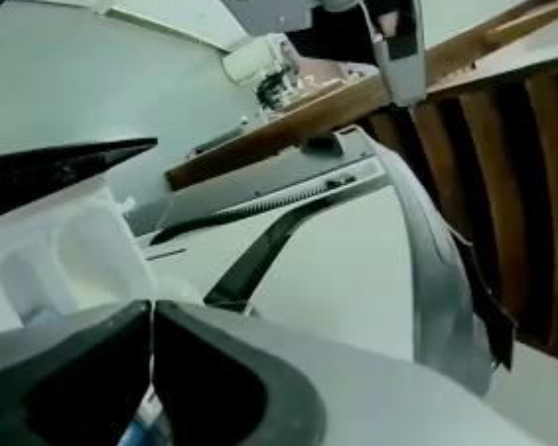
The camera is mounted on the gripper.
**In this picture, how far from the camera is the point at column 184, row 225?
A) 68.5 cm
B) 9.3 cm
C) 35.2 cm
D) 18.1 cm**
A) 68.5 cm

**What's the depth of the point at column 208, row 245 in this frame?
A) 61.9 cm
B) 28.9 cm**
A) 61.9 cm

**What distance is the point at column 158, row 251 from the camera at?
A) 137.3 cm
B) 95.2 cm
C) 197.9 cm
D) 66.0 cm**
D) 66.0 cm

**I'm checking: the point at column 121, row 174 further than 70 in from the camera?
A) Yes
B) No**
B) No

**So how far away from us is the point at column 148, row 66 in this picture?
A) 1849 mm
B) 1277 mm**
A) 1849 mm

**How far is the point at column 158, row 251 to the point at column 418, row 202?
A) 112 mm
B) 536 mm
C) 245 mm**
B) 536 mm

